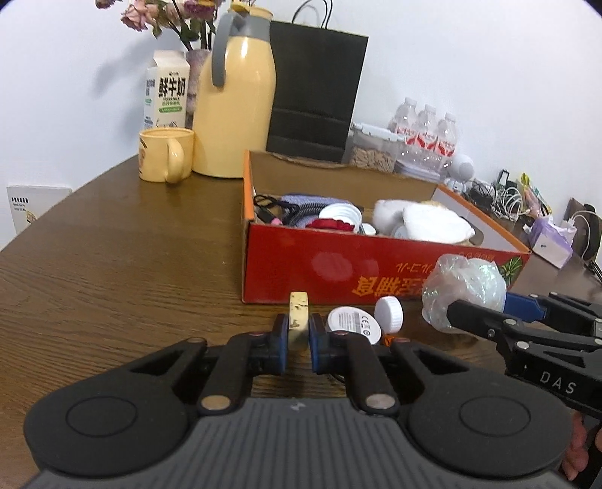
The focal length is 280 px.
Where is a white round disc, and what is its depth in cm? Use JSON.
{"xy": [353, 324], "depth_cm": 19.2}
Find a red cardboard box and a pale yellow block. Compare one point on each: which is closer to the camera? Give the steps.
Red cardboard box: at (320, 271), depth ≈ 20.4 cm
Pale yellow block: at (298, 316), depth ≈ 13.3 cm
Depths: 13.3 < 20.4
Answer: pale yellow block
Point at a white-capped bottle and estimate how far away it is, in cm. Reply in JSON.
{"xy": [389, 309], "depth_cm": 19.9}
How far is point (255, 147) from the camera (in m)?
0.462
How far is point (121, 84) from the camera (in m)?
0.542
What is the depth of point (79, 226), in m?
0.257
